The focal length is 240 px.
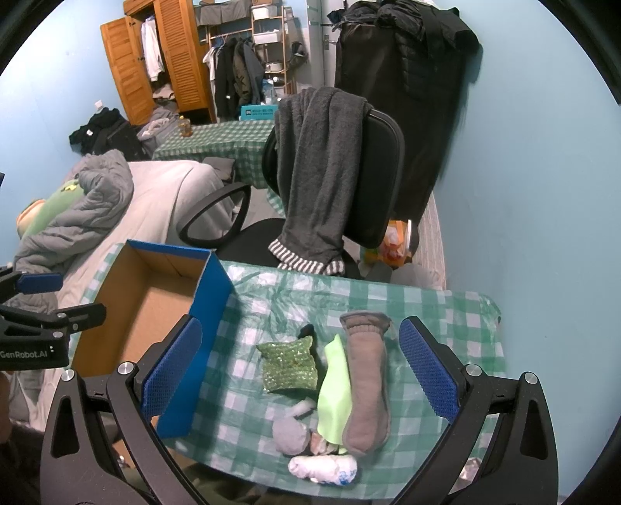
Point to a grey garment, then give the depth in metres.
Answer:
(318, 167), 0.627 metres

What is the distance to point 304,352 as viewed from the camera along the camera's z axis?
30.7 centimetres

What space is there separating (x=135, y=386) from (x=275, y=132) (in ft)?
2.362

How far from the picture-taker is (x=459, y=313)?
1.246 ft

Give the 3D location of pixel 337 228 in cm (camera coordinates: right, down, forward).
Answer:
(10.3, -6.6, 67.2)

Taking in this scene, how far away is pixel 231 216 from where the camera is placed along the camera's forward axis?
5.140ft

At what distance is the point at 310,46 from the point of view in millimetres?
1705

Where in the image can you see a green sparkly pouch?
[289,365]

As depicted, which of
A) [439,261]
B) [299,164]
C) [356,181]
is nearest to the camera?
[356,181]

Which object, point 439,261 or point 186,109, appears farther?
point 186,109

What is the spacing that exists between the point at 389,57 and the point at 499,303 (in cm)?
84.4

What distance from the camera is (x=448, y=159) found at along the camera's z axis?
797mm

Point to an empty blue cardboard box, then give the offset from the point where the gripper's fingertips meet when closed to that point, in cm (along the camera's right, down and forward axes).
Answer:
[211, 295], offset (-14.7, 3.5, 24.3)

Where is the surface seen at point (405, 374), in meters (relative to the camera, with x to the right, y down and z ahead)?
(0.174, 0.202, 0.332)

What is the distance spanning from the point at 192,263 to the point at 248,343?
0.572 ft

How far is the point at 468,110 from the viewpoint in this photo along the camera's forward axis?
0.563 m

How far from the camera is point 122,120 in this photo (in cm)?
144.3

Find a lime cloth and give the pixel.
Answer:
[333,392]

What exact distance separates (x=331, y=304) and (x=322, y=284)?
42mm

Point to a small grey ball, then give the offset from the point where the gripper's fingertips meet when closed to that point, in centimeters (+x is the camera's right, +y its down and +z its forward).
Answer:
(291,435), offset (-1.4, 21.5, 13.0)

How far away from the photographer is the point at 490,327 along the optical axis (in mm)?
348

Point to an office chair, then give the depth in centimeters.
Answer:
(372, 186), 55.0 centimeters

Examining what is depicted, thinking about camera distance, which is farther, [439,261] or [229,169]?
[229,169]
